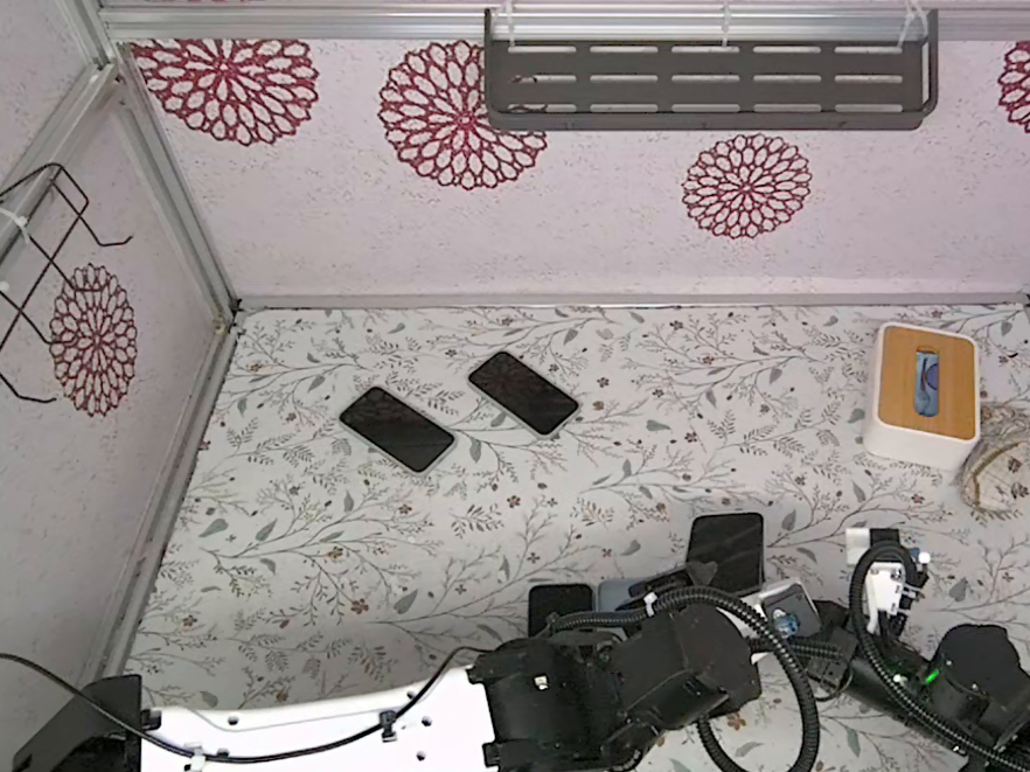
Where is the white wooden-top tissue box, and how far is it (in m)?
(924, 387), 1.107 m
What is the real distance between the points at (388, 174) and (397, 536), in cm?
45.9
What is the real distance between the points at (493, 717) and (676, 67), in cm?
71.5
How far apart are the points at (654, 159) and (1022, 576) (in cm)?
65.8
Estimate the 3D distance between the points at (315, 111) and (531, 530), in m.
0.56
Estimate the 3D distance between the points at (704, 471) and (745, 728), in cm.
30.6
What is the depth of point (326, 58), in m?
0.99
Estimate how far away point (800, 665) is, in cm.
72.2
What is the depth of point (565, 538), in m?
1.00
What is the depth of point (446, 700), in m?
0.50
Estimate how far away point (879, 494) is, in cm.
104.3
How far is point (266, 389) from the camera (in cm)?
113.8
